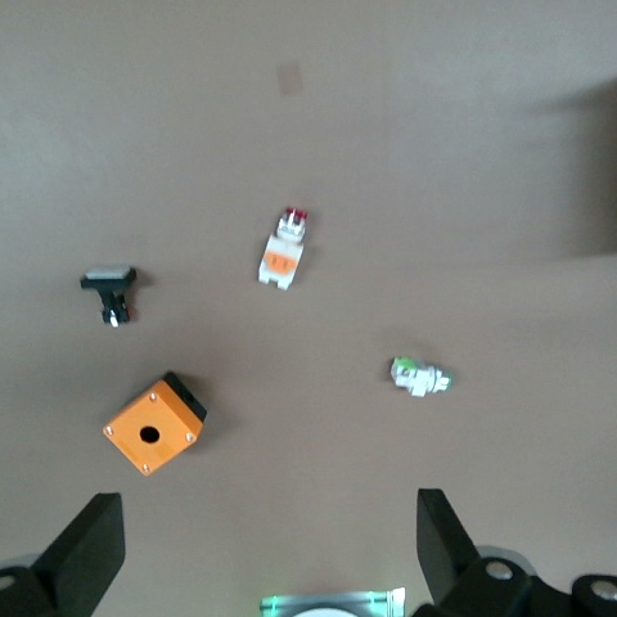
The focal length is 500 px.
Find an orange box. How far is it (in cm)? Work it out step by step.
Location: (160, 424)
Endpoints: (125, 454), (193, 396)
Apparent size = √((193 − 125)² + (454 − 396)²) = 89 px
Real size ≈ 9.6 cm
Depth = focal length × real size / apparent size = 500 × 9.6 / 89 = 53.9 cm
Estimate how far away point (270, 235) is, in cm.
54.0
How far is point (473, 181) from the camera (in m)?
0.52
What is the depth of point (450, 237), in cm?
53.9
